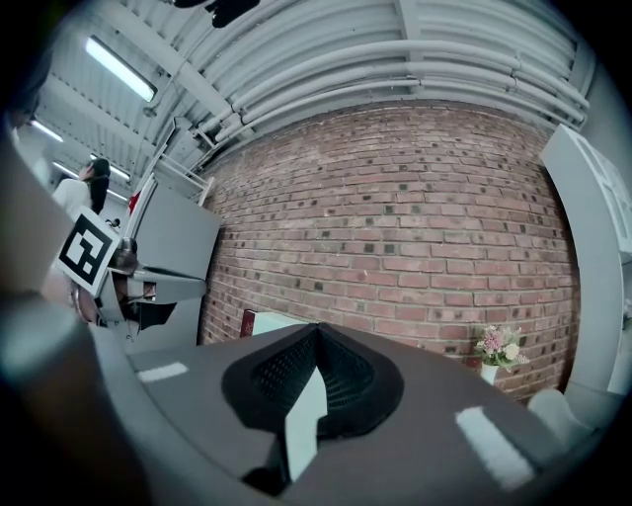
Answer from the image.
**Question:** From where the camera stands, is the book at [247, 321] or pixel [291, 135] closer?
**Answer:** The book at [247, 321]

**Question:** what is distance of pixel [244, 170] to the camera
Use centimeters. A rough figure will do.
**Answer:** 118 centimeters

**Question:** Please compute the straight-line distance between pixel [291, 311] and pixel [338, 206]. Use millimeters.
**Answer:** 528 millimeters

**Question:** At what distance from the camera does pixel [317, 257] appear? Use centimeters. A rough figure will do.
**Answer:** 65 centimeters

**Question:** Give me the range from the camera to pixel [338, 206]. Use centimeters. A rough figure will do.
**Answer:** 68 centimeters

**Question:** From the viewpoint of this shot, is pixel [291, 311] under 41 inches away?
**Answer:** Yes

